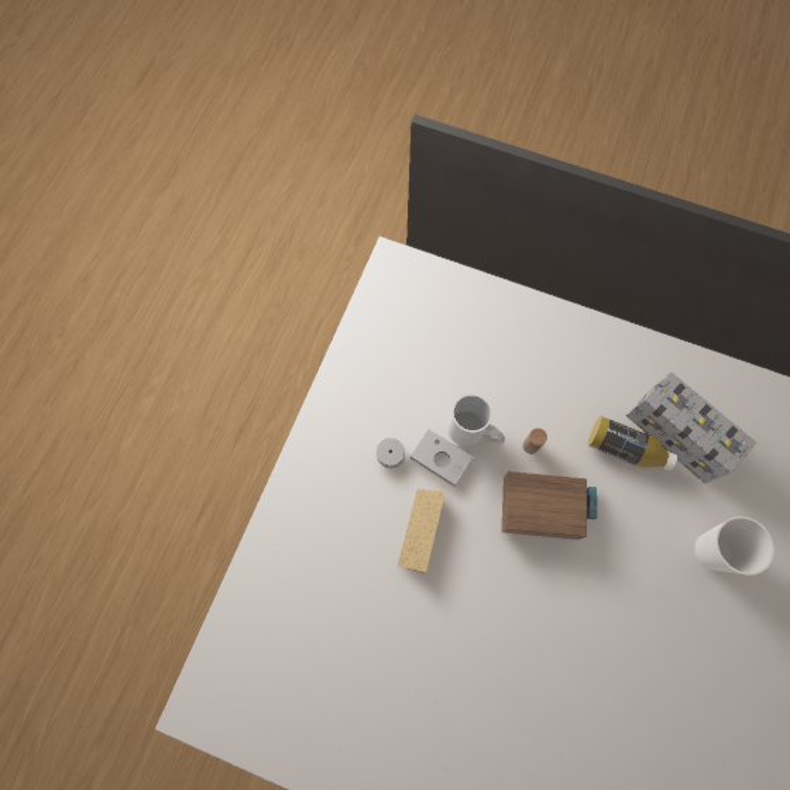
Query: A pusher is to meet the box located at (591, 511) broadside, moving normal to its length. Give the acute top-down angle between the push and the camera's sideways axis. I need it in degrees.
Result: roughly 4°
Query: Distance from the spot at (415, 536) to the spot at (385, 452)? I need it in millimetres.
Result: roughly 154 millimetres
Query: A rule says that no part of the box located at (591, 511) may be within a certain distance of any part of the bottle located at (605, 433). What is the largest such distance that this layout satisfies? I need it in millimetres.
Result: roughly 62 millimetres
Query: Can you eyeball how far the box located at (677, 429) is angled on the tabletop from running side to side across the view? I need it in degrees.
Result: roughly 45°
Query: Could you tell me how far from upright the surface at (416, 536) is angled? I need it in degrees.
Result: roughly 53°
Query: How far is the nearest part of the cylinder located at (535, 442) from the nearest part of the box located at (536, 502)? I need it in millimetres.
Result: roughly 46 millimetres
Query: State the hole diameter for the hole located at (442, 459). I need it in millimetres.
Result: roughly 30 millimetres
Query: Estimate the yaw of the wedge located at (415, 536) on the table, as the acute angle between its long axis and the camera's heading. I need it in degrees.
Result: roughly 14°
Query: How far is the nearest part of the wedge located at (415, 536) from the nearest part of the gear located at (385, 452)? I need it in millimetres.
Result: roughly 52 millimetres
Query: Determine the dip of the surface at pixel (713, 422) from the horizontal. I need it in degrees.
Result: roughly 0°
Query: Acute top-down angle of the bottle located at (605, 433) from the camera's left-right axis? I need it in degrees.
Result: roughly 24°
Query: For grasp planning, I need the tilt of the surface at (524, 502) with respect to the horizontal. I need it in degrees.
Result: roughly 0°
